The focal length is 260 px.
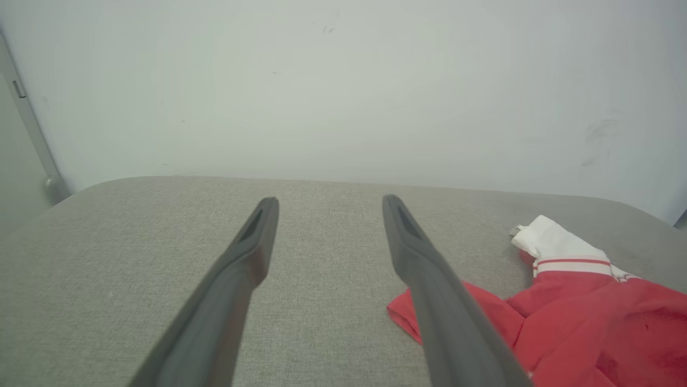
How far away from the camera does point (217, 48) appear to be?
526 millimetres

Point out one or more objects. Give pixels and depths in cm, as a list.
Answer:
- garment (590, 317): 18.3 cm

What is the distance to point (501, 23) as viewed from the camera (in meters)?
0.537

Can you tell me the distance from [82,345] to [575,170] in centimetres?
101.6

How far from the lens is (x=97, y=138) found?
1.965ft

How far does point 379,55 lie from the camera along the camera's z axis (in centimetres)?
55.0

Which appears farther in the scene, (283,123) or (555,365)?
(283,123)

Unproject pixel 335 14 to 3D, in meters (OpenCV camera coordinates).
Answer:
(-0.012, -0.336, 0.511)

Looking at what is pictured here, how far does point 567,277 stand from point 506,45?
523 millimetres

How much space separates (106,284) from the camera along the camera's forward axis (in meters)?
0.241

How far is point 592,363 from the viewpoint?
0.510 ft

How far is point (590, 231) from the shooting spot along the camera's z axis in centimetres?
39.5

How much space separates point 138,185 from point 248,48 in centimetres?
33.1

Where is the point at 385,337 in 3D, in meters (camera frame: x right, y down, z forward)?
(0.038, 0.128, 0.220)

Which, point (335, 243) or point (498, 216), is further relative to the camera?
point (498, 216)

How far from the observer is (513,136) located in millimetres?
654

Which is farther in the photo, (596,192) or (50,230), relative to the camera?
(596,192)

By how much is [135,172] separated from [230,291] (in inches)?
29.83
